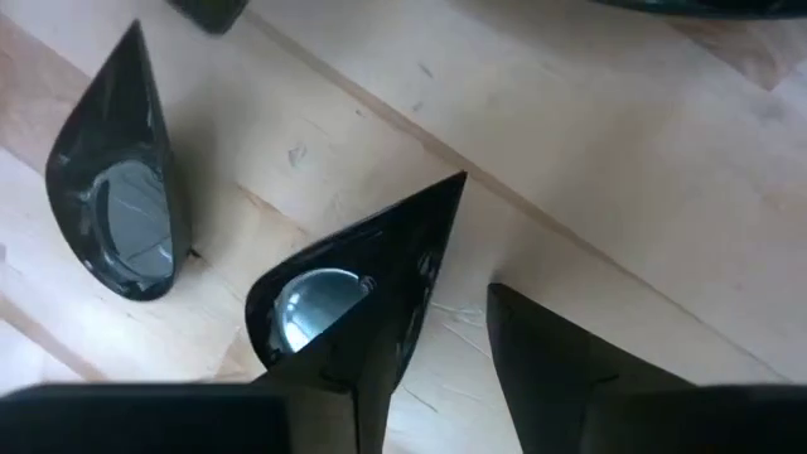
In which direction and by how much should the end effector translate sideways to align with the teardrop plate near (x=330, y=300)? (in cm)
2.9cm left
Give the depth of the teardrop plate near (x=330, y=300) relative to the camera. (in cm)
10.7cm
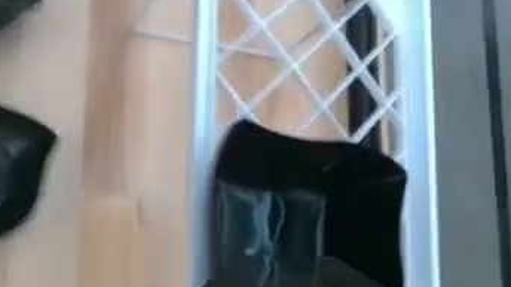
In which direction and by how much should the end effector translate sideways to align with the white lattice tray near (x=395, y=12)? (in cm)
7.2cm right
Give the depth of the glossy black squarish plate near (x=306, y=226) relative to the camera. (in cm)
19.6cm
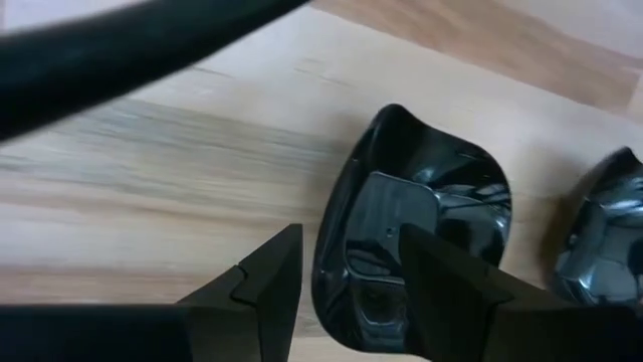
In which direction and by how much should the end effector translate sideways to align with the plate near (x=441, y=191)? (in cm)
3.5cm right
Give the depth of the plate near (x=441, y=191) relative to the camera. (in cm)
12.4cm
